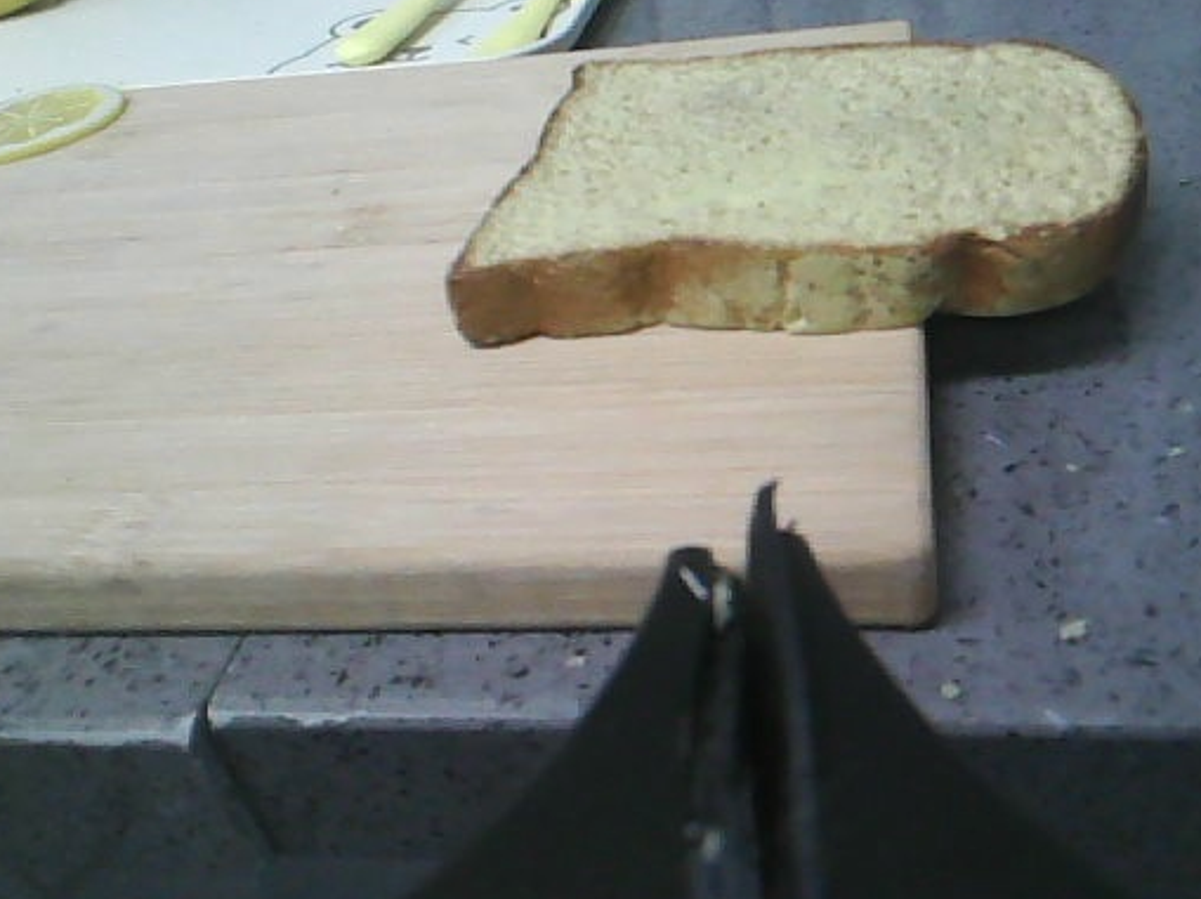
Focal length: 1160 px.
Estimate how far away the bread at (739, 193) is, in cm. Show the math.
Real size ≈ 14.0 cm
Edges: (495, 203), (1144, 178)
Size in pixels = √((1144 - 495)² + (203 - 178)²) = 649 px
Depth = focal length · real size / size in pixels = 1160 · 14.0 / 649 = 25.0 cm
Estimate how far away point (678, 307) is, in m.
0.24
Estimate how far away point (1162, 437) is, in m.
0.22
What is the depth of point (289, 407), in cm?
23.7
